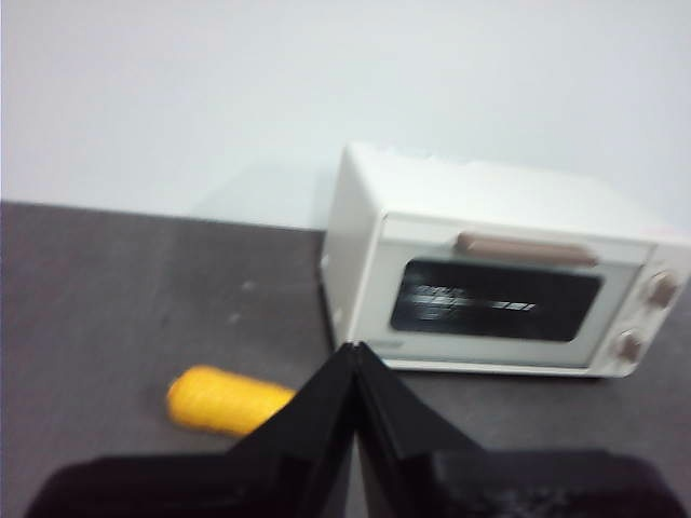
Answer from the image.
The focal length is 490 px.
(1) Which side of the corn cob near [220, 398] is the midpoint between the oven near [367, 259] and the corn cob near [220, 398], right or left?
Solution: Right
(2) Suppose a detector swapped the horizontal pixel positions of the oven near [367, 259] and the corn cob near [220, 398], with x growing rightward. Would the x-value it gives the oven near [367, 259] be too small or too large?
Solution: Too small
